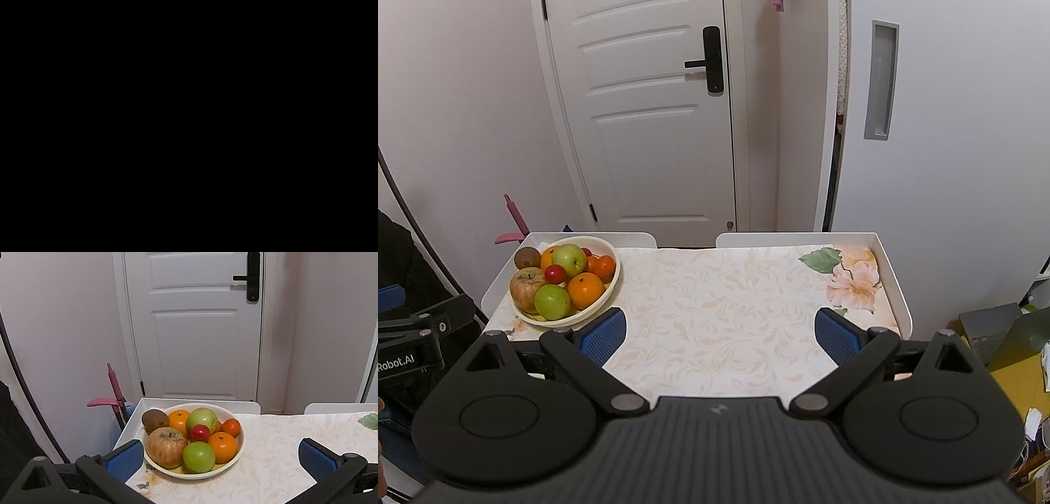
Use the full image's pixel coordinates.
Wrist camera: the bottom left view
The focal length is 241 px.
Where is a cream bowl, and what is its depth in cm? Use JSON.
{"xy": [236, 454], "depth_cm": 41.4}
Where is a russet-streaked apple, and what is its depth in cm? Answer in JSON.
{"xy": [166, 446], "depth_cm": 37.4}
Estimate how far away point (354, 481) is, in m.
0.08
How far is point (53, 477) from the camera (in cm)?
6.9
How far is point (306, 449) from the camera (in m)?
0.12
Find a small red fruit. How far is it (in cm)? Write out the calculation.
Location: (200, 433)
Edge pixels: (190, 432), (210, 433)
Size in the image = √((210 − 190)² + (433 − 432)²) = 20 px
Physical size ≈ 3.3 cm
Distance = focal length × physical size ÷ size in the image = 241 × 3.3 ÷ 20 = 39.8 cm
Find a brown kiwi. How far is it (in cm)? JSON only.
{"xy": [153, 420], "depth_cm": 42.5}
